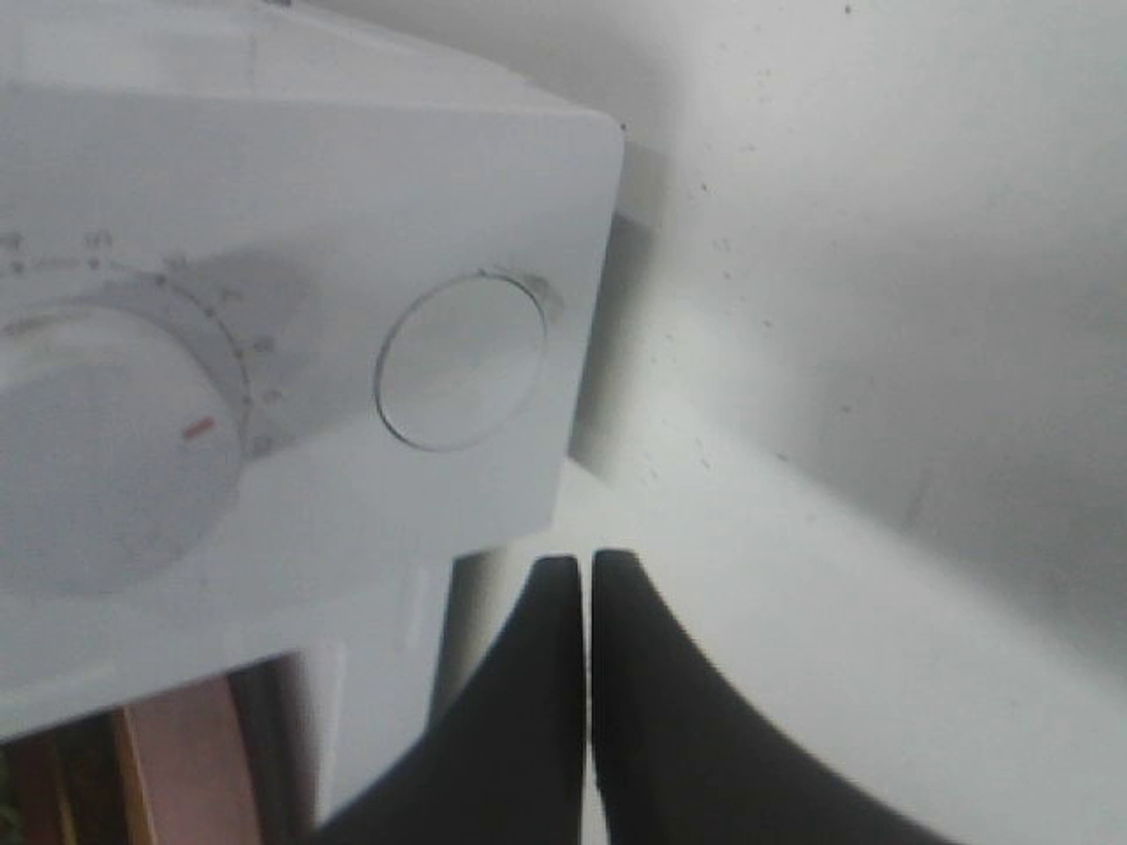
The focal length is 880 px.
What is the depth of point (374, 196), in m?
0.134
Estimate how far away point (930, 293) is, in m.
0.136
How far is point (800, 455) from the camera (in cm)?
15.9
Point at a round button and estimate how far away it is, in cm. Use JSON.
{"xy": [464, 352], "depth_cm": 15.7}
